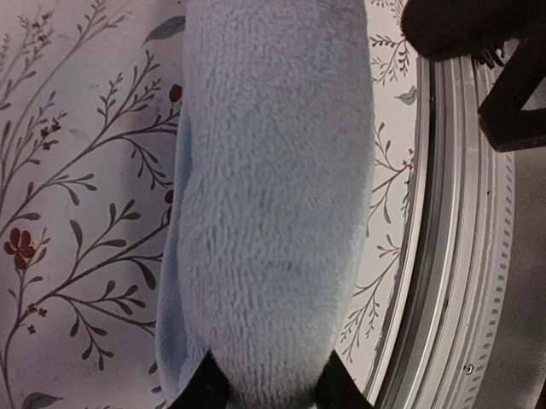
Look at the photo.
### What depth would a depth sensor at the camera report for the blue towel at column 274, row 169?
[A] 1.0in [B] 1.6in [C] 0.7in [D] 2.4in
D

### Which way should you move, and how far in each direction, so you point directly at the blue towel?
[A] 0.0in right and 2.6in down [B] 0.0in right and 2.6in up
B

